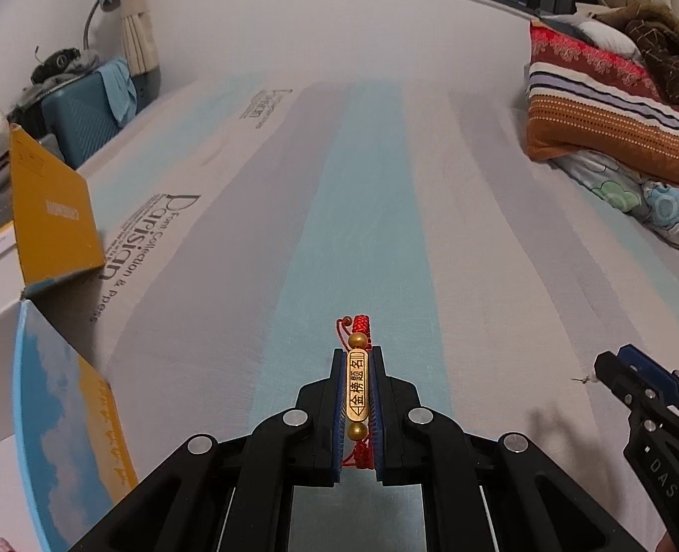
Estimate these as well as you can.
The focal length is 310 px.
**Question:** Measure the surface at column 150, row 350 to the bed located at column 408, row 208, straight line.
**Answer:** 35.9 centimeters

**Question:** How far off is the bed located at column 408, row 208 from whoever took this picture?
**Answer:** 41.4 centimeters

**Question:** The surface at column 411, row 180 or the surface at column 150, row 350: which one is nearer the camera?
**Answer:** the surface at column 150, row 350

